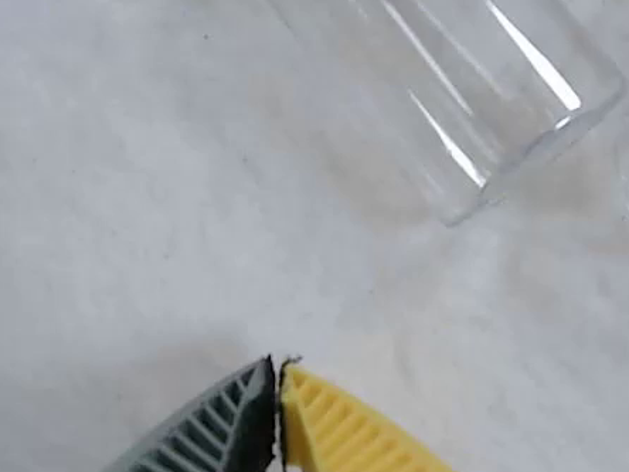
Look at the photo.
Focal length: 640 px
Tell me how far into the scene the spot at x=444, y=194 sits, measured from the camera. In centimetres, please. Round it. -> About 14 cm from the camera.
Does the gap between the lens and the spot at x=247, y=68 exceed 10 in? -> No
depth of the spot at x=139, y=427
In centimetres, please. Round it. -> It's roughly 14 cm from the lens.
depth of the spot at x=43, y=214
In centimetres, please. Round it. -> Somewhere near 14 cm.
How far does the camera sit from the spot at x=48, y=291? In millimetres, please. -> 140 mm or so.
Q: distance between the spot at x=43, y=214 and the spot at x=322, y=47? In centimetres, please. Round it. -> Somewhere around 7 cm.
